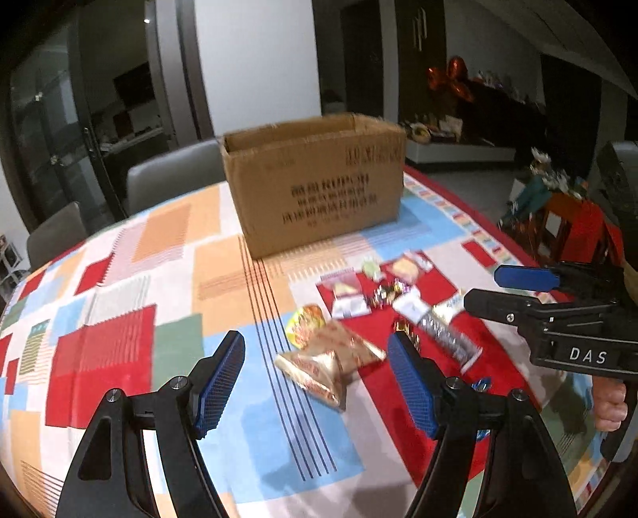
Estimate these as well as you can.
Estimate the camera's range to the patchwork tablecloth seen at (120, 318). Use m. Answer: 0.269
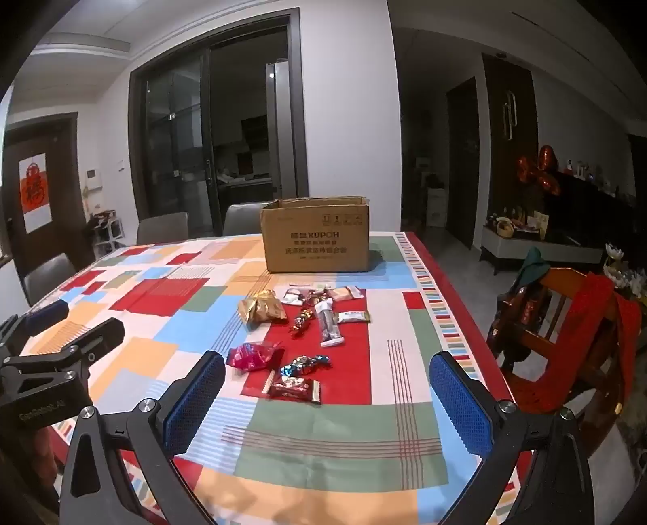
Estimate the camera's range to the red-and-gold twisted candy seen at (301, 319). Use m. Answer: 0.386
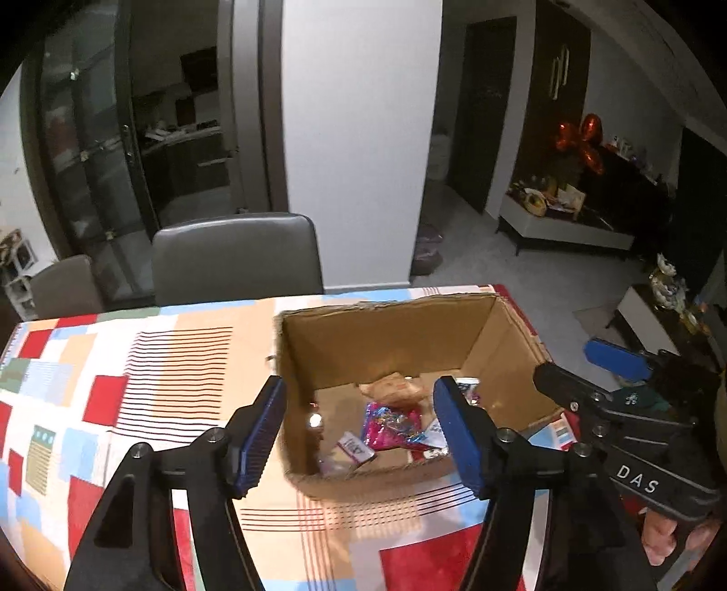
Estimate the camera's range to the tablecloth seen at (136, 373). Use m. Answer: 0.343
